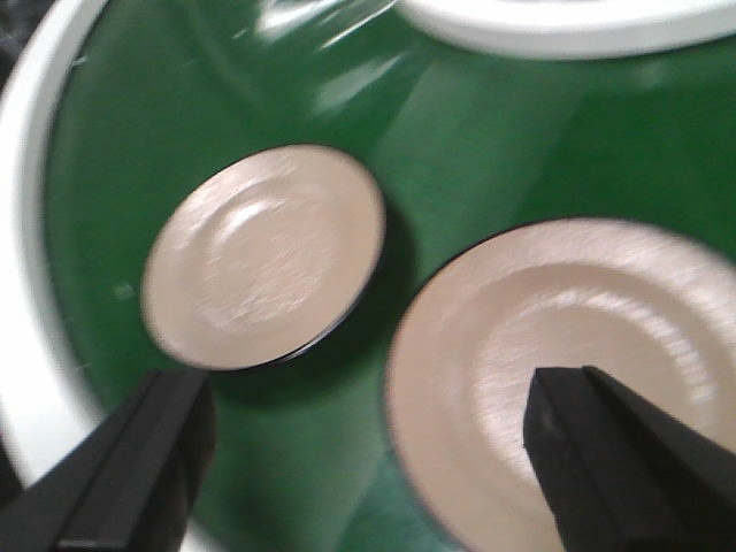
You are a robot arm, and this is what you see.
**As seen in the photo, which lies farther from the camera: the point at (434,269) or the point at (531,280)? Reply in plain English.**
The point at (434,269), it's more distant.

**Distance of the point at (545,33) from the lens (inches)? Reply in plain English.**
That's 20.0 inches.

**camera to the point at (327,29) distance pls
[inches] Reply in plain English.**
Maybe 26.8 inches.

**Please report the distance between the lens and the point at (38,261). [inches] Reply in plain English.**
I'd say 23.6 inches.

**Which is nearer to us in this shot, the point at (110,79) or the point at (13,374)? Reply in plain English.**
The point at (13,374) sits closer.

**Find the real distance, not the image one, between the point at (110,79) and the point at (13,374). [inches] Reply in plain English.**
Just about 18.0 inches.

